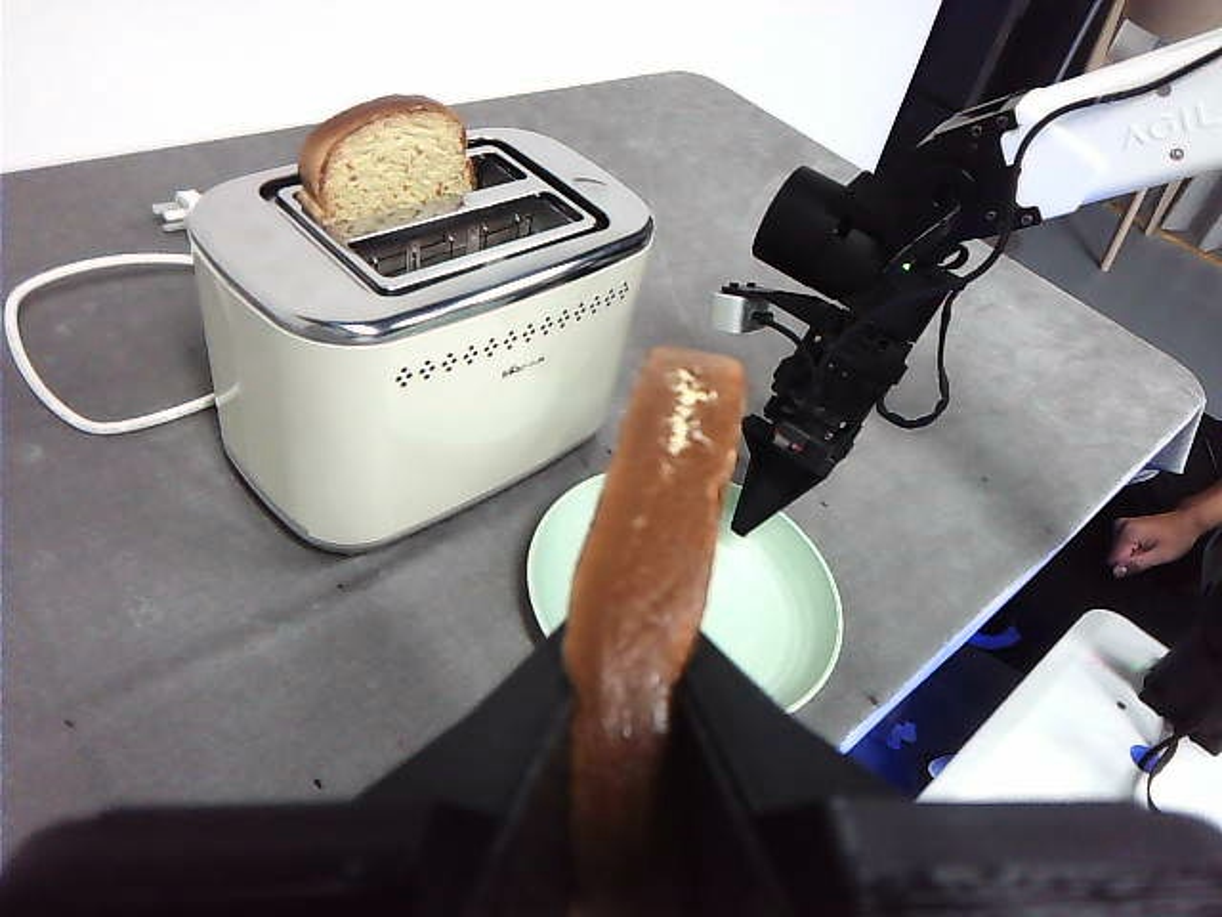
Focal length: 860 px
Q: Can you estimate how wide the bread actually is?
A: 0.6 in
Q: Please, the length of the bread?
A: 2.7 in
